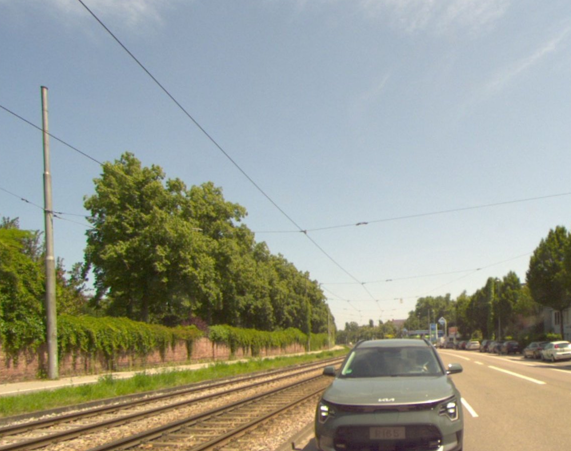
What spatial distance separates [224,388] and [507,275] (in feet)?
177

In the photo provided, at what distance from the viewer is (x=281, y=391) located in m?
15.0

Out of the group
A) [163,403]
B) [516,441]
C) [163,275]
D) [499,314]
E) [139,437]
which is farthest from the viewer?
[499,314]

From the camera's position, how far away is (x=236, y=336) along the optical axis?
41.0 meters

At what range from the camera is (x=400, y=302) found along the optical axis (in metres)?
44.0

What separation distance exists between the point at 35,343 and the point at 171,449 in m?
14.4

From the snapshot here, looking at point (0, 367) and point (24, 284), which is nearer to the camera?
point (0, 367)

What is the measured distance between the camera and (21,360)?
65.1 feet

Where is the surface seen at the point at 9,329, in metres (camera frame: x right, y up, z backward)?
(-9.62, -4.03, -19.43)

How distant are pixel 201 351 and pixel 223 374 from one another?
1373 cm

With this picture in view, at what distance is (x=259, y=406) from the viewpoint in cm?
1244

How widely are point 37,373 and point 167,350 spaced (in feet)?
33.6

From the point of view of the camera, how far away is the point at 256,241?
2506 inches

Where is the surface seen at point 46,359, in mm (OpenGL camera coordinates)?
(-9342, -5652, -20975)

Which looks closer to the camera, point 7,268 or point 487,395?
point 487,395

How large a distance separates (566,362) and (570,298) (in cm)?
1411

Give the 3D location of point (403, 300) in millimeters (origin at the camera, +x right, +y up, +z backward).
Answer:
(11627, -7107, -44262)

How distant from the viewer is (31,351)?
20183 mm

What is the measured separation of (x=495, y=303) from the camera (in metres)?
59.9

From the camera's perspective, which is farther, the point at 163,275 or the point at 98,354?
the point at 163,275

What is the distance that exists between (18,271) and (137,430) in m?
12.8

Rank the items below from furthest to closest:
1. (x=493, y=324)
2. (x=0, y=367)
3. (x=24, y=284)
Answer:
(x=493, y=324) → (x=24, y=284) → (x=0, y=367)

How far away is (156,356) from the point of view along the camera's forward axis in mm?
28923
